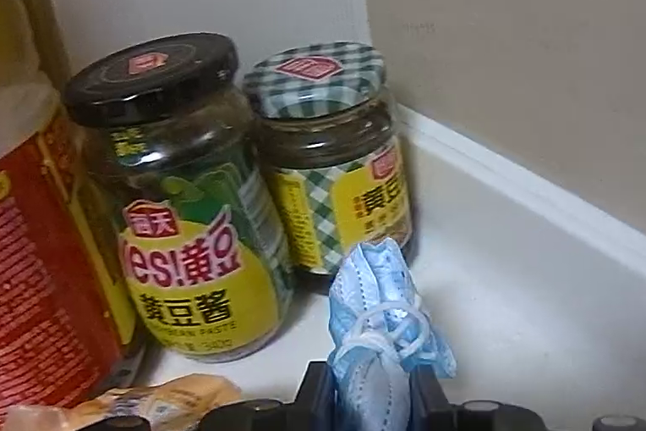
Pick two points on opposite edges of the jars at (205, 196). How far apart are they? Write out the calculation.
Actual size ≈ 6.1 cm
Edge pixels: (112, 221), (264, 181)
Apparent size = √((264 − 112)² + (221 − 181)²) = 157 px
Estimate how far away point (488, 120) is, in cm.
25.6
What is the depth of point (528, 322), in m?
0.256
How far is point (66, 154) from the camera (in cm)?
20.6
